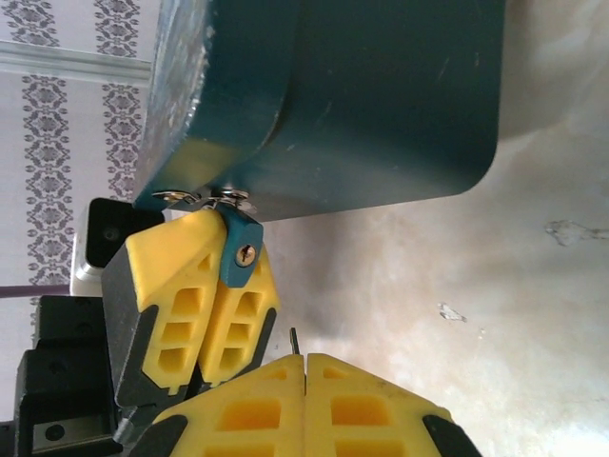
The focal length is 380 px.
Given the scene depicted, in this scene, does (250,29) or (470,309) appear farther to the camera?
(470,309)

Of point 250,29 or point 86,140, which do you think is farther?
point 86,140

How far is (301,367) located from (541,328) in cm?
7.6

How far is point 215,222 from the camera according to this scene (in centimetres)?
13.4

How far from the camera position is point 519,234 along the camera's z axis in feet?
0.373

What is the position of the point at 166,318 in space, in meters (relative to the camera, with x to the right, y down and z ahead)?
(-0.047, 0.029, 0.127)

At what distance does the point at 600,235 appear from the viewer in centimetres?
9.5

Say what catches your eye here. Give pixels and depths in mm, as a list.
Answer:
- small teal padlock (240, 249): 131 mm
- dark teal case (362, 95): 75 mm

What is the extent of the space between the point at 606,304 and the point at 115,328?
153 mm

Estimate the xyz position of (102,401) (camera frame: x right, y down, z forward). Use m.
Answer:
(-0.081, 0.067, 0.148)

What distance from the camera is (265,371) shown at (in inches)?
3.17

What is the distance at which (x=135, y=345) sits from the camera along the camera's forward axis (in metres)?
0.123

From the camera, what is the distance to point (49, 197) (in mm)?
681

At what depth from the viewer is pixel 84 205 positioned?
703 millimetres

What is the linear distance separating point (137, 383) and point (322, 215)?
0.421 ft

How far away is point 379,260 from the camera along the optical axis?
0.572 ft

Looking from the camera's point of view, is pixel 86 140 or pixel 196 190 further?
pixel 86 140

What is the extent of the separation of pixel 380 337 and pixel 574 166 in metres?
0.110
